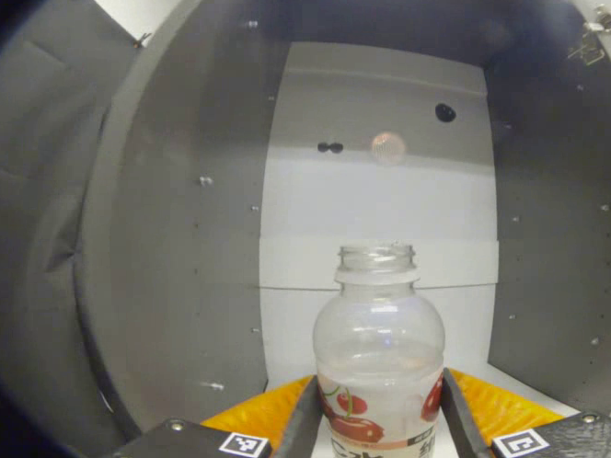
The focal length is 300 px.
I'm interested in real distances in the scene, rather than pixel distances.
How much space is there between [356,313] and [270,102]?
37.7cm

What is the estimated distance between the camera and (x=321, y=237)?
1.368 ft

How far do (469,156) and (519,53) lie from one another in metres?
0.23

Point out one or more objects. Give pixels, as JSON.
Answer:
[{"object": "hinge", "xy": [590, 33]}]

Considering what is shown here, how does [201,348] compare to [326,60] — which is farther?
[326,60]

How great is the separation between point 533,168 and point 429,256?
215 mm

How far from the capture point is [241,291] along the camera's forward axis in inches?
12.33

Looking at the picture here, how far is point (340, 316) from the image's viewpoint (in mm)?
116

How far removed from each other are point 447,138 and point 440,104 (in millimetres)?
76

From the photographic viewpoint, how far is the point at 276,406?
0.11m

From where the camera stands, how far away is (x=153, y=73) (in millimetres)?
103

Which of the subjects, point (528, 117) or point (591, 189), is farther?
point (528, 117)

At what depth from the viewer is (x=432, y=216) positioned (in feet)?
1.35

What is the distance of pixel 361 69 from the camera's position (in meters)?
0.43

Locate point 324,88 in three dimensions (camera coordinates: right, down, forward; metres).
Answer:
(0.019, -0.260, 0.433)

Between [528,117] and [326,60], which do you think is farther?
[326,60]

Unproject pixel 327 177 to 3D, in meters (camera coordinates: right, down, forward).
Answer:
(0.030, -0.086, 0.423)

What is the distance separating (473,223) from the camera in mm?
408
